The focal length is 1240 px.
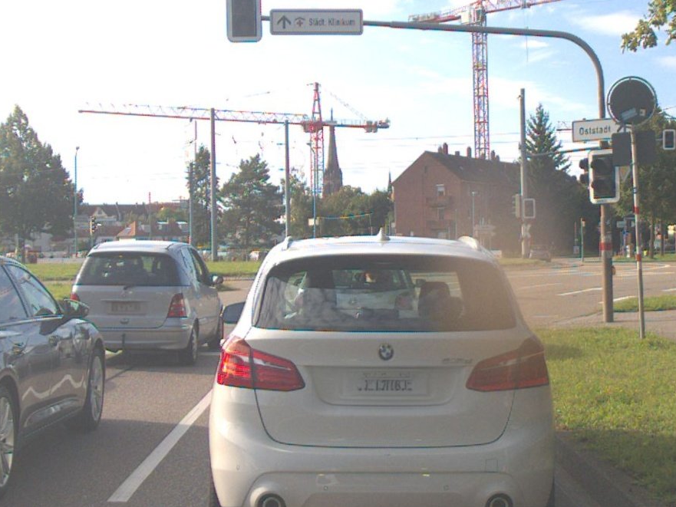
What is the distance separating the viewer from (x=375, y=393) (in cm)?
591

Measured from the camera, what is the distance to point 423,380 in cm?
595

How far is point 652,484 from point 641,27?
3.92 metres

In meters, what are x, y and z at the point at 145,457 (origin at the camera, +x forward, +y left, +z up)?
(9.09, 1.41, -1.42)

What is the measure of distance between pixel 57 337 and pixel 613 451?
13.0ft

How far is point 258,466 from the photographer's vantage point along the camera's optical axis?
5795 millimetres

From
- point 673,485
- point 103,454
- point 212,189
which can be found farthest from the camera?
point 212,189

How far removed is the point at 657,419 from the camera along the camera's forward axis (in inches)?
369

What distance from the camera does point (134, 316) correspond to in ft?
50.9

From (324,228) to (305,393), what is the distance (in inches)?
29.5

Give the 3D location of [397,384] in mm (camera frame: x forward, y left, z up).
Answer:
(5937, -285, -599)

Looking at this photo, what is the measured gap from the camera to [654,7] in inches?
372

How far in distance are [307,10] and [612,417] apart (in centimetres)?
1523

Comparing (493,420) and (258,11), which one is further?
(258,11)

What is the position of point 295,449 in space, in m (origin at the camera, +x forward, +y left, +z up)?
(5.83, 0.20, -0.87)

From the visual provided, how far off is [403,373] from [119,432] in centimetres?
491

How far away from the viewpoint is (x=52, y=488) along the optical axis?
797 centimetres

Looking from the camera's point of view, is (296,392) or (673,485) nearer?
(296,392)

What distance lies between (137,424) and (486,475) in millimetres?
5562

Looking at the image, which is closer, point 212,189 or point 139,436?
point 139,436

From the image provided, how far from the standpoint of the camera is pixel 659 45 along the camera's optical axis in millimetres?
9581

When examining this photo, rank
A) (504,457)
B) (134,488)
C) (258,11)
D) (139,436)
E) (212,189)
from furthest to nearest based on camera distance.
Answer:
1. (212,189)
2. (258,11)
3. (139,436)
4. (134,488)
5. (504,457)

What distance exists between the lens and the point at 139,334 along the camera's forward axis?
1549cm
